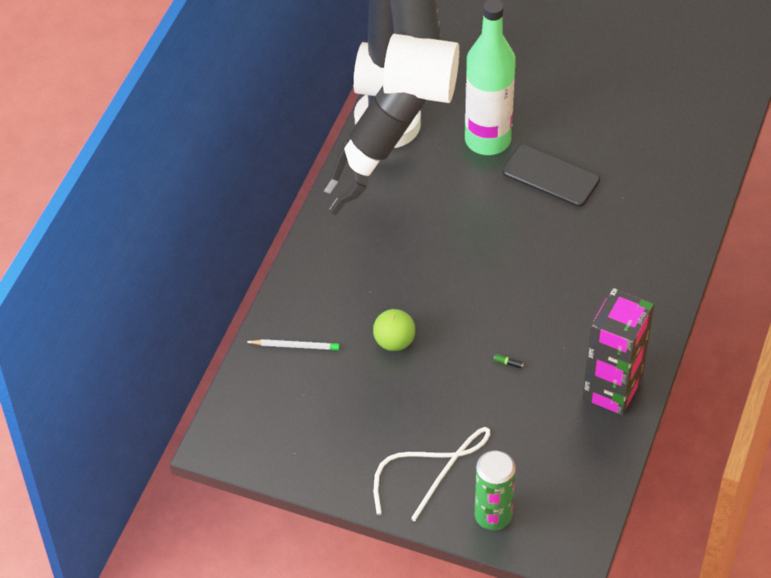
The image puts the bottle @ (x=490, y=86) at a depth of 3.1 m.
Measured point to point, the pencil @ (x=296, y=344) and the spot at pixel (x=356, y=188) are 0.3 m apart.
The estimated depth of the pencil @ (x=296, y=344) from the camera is 3.0 m.
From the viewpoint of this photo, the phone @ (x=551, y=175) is 3.2 m away.
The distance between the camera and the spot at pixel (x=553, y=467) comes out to 2.8 m.
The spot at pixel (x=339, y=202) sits 2.8 m from the camera.
